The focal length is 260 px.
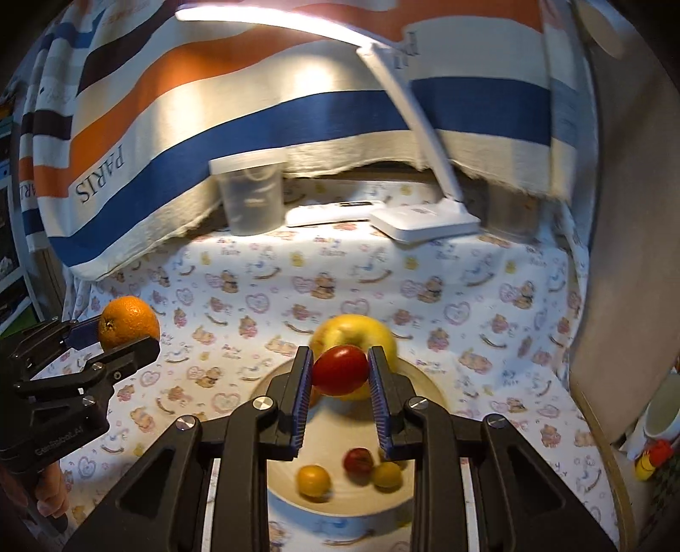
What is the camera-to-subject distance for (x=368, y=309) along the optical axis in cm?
32.7

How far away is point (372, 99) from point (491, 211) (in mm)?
222

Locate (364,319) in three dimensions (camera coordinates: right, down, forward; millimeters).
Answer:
(23, 31, 244)

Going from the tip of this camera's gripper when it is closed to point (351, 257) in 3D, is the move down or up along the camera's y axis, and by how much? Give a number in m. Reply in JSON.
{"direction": "up", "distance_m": 0.070}

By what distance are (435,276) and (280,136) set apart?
27.6cm

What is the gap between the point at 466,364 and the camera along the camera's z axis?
0.311m

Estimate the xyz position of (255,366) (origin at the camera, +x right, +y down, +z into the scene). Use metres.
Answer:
(-0.109, 0.102, 0.312)

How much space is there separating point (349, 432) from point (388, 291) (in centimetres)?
16.8

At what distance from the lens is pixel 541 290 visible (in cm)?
27.0

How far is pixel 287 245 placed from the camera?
0.990ft

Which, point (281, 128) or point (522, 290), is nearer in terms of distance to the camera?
point (522, 290)

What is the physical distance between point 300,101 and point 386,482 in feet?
1.341

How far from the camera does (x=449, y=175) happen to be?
276mm

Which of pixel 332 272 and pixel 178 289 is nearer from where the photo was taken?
pixel 332 272

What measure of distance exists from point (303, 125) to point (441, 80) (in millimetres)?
177

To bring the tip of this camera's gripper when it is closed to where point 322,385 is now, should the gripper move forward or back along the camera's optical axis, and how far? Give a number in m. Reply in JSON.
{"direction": "back", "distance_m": 0.018}

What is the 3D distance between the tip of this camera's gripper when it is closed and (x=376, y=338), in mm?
108

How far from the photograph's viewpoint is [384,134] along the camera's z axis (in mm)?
326

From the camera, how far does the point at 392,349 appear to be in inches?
9.11

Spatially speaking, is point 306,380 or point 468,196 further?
point 468,196

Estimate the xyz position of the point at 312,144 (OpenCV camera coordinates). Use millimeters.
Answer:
(-35, -180, 295)

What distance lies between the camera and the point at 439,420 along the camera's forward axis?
0.215ft

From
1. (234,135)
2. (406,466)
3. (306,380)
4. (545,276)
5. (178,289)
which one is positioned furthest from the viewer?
(178,289)

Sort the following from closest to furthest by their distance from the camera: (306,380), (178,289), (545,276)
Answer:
(306,380)
(545,276)
(178,289)

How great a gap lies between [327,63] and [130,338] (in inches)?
13.61

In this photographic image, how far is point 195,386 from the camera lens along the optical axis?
0.271m

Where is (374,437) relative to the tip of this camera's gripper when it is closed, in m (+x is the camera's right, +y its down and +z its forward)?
(0.030, 0.105, 0.085)
